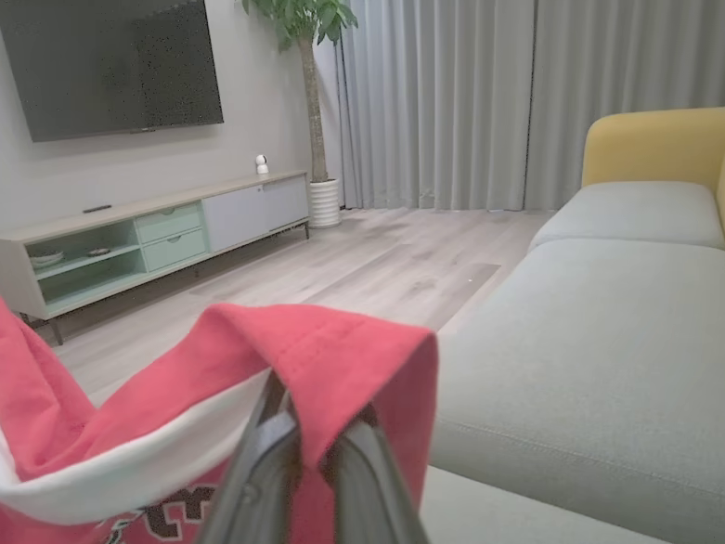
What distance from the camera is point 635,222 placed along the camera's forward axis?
1.769 meters

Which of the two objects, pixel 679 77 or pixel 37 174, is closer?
pixel 37 174

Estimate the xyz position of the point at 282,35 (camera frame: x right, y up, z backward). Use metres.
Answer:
(-0.623, 1.814, -3.652)

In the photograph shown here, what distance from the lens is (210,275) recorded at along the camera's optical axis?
2.872 metres

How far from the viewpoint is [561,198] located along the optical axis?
3.711m

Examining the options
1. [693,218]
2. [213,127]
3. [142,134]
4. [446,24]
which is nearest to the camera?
[693,218]

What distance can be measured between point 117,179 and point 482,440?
2.583 meters

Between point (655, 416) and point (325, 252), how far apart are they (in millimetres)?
2558

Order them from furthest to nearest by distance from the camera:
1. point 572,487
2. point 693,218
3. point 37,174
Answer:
1. point 37,174
2. point 693,218
3. point 572,487

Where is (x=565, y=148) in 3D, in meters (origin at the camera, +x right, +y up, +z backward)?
(1.464, 0.884, -3.606)

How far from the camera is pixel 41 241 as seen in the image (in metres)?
1.890

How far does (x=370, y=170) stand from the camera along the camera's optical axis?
14.521 feet

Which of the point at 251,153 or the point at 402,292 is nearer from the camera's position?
the point at 402,292

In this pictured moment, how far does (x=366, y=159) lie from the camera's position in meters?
4.414

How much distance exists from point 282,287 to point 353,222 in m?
1.648

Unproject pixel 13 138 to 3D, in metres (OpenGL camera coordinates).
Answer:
(-1.685, 0.655, -2.083)

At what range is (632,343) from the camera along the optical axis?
0.891 metres

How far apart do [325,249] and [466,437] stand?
2.577m

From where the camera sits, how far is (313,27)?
3530 millimetres

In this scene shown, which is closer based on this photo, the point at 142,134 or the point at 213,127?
the point at 142,134

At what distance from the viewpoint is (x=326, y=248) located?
3236 millimetres

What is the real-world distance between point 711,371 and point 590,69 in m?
3.161

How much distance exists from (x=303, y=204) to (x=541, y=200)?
72.79 inches
